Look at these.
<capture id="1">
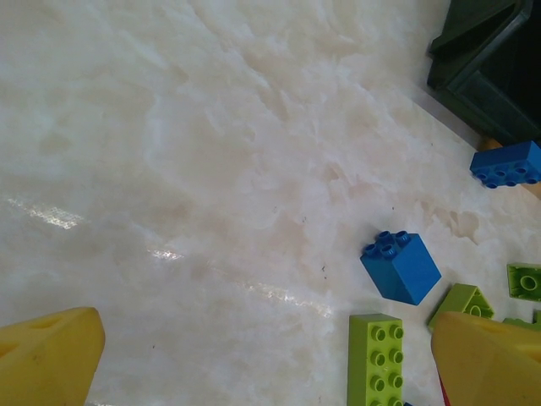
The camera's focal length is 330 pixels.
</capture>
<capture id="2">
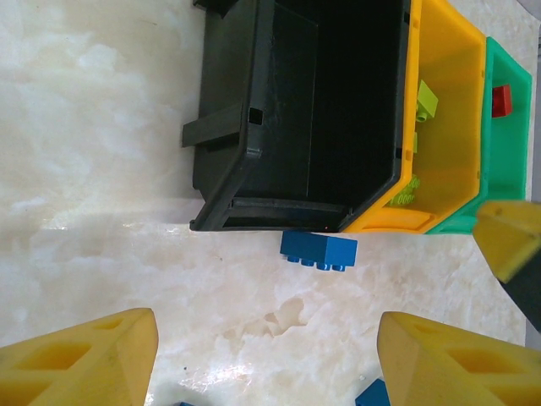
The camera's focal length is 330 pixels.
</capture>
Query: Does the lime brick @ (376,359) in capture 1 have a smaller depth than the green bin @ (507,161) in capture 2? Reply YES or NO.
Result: YES
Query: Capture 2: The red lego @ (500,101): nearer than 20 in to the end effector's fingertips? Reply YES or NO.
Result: YES
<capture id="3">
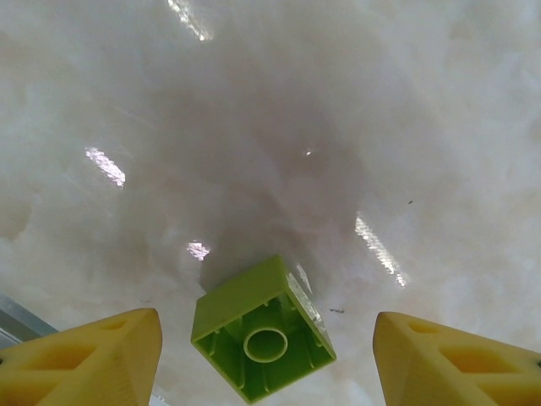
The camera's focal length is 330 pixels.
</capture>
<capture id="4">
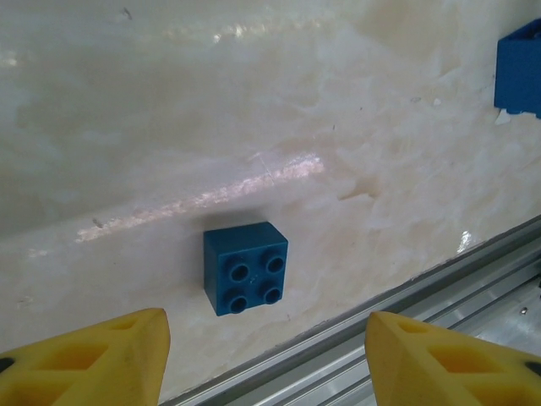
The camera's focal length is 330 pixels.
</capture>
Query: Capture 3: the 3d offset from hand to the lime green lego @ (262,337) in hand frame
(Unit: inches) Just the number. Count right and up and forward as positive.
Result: -0.1, -0.4, +0.3
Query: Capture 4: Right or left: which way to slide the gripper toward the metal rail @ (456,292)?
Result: right
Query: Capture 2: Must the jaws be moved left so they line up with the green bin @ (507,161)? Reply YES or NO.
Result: NO
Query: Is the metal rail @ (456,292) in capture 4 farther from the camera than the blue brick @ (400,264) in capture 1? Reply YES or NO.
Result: YES
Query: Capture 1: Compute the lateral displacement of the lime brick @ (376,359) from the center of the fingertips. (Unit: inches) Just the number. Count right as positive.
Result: +2.8
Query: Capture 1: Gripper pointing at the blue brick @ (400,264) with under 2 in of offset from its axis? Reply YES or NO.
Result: NO
